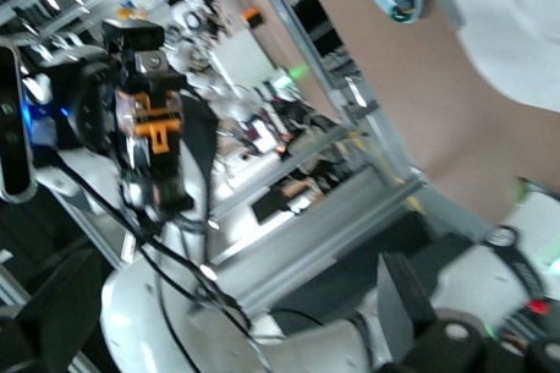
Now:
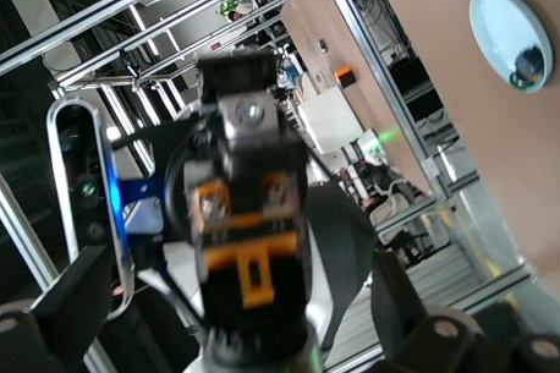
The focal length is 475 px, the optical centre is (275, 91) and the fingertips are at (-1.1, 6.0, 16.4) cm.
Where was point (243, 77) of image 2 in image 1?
[147, 41]
